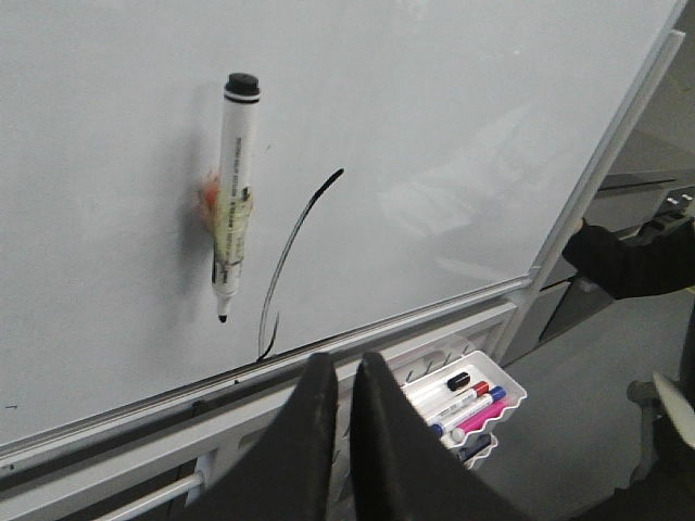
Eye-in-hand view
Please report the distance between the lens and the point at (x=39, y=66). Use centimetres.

About 18.9 cm.

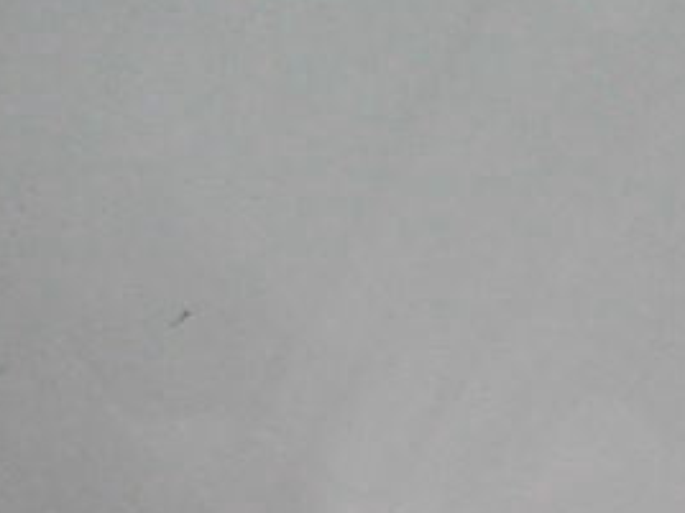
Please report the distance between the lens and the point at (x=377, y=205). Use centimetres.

About 21.1 cm.

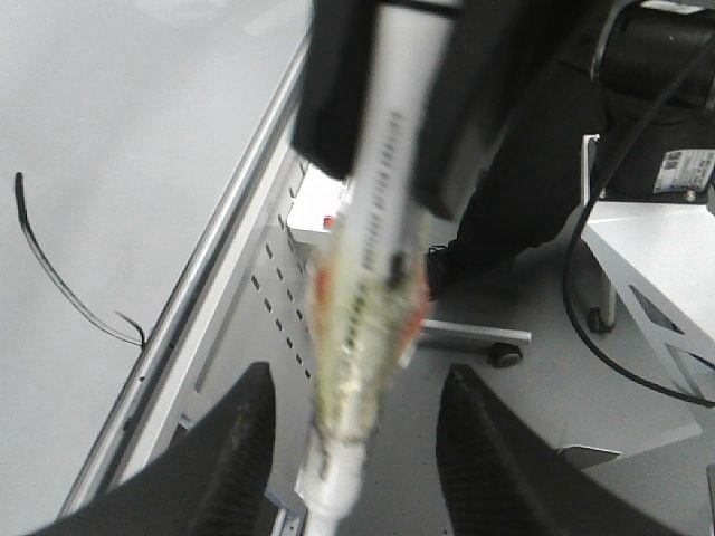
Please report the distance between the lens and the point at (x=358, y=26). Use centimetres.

About 8.7 cm.

